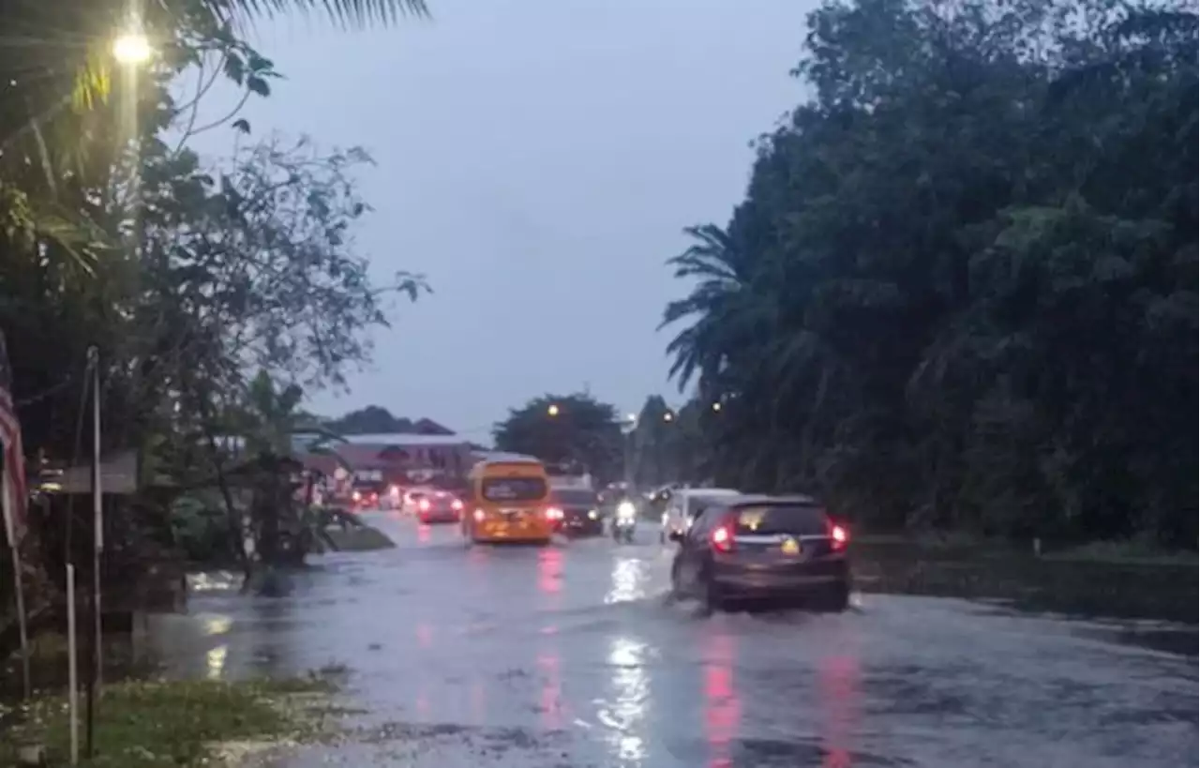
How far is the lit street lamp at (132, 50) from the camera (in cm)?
1135.2
